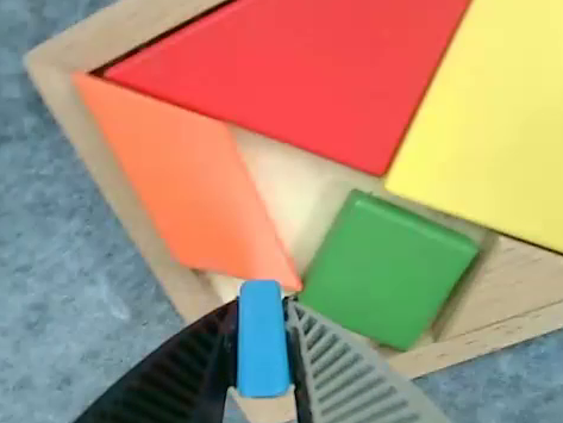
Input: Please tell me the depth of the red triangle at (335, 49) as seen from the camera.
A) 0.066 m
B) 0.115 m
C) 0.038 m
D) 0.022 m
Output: B
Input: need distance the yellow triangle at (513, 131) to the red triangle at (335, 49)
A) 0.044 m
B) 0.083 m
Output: A
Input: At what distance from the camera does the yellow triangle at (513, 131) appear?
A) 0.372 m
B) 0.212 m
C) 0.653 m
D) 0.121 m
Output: D
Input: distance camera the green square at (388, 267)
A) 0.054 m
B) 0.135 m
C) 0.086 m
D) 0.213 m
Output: B
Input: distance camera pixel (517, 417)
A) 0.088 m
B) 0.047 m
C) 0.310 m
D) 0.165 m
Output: D
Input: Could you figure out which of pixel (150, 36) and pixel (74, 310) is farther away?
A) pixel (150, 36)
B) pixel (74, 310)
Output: B
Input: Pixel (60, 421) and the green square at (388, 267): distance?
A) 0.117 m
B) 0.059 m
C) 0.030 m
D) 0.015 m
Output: A
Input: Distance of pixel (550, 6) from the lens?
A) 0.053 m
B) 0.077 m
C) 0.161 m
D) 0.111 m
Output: D
